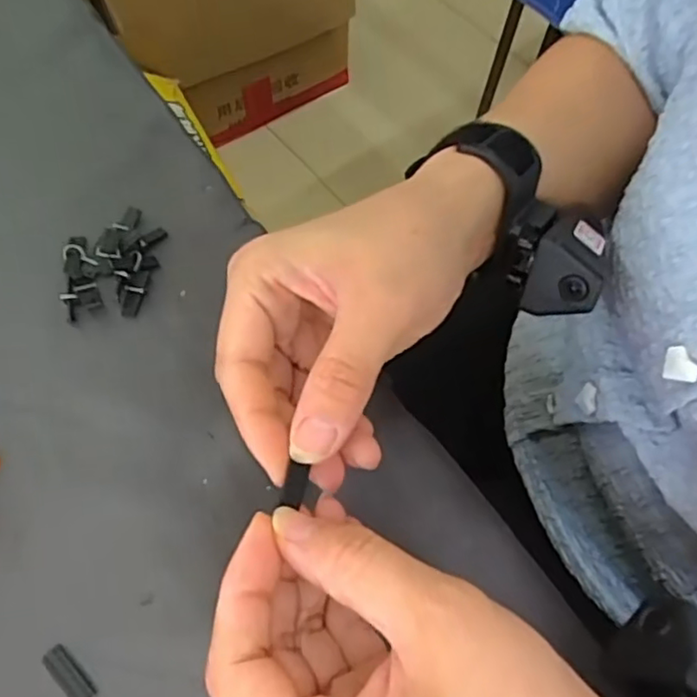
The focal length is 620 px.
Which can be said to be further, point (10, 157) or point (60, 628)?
point (10, 157)

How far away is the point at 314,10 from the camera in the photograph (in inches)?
46.29

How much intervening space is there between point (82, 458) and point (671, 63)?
1.121ft

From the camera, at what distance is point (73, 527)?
0.262 meters

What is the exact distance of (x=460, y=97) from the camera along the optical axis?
1.400 meters

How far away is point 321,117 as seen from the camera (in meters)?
1.368

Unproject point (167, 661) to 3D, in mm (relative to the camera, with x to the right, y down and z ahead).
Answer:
(-71, 122, 244)

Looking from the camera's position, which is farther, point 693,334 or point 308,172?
point 308,172

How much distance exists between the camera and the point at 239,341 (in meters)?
0.221

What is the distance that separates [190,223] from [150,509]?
150 millimetres

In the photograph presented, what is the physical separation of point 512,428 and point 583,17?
25.4 centimetres

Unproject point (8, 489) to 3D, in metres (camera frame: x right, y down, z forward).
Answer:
(-0.148, 0.061, 0.269)

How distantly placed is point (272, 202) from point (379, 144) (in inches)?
10.80

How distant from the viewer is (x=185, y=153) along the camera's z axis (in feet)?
1.155

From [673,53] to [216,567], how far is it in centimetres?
32.3

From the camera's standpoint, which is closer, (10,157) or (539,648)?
(539,648)

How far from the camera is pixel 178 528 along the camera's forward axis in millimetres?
265

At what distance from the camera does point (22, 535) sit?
260 mm

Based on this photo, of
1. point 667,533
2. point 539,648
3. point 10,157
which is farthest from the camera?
point 10,157

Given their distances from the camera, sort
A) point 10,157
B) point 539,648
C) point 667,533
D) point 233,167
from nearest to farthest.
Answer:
point 539,648, point 667,533, point 10,157, point 233,167

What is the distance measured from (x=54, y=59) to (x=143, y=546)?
0.308 metres

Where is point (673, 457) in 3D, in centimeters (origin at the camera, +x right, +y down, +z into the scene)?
(14.8, 5.0, 28.9)

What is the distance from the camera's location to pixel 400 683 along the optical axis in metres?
0.164
